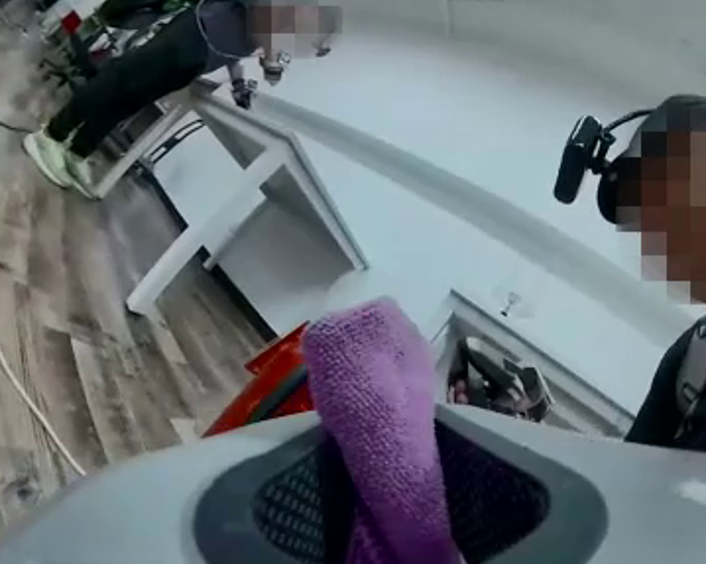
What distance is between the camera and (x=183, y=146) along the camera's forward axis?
2.917m

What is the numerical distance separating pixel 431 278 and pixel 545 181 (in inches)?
34.55

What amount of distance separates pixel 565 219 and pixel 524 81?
50.88 inches

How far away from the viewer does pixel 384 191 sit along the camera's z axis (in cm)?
186.1

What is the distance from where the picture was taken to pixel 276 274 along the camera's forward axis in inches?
73.04

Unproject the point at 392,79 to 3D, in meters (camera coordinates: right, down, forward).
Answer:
(0.293, -1.675, 2.132)

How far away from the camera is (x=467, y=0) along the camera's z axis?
1797 mm

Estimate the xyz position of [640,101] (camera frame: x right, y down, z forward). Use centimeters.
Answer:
(213.9, -136.1, 140.3)

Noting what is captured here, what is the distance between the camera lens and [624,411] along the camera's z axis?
60.8 centimetres

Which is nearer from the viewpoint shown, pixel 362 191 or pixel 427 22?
pixel 362 191

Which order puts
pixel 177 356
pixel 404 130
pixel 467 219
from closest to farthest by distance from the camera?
pixel 177 356 < pixel 467 219 < pixel 404 130

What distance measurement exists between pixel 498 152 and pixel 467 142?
0.701ft

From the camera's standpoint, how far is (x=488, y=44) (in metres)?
2.038

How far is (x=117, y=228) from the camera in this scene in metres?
1.203

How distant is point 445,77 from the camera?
1978mm

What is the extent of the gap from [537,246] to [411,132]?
1.112 metres

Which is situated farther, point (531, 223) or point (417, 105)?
point (417, 105)

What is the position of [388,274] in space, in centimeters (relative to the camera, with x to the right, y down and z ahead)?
(19.5, -4.3, 163.2)

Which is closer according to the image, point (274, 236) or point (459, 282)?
point (459, 282)

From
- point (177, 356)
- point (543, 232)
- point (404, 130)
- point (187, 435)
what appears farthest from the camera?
point (404, 130)

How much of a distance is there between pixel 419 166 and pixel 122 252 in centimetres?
164.9

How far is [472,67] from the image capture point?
1.950m

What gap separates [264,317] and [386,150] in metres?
1.344
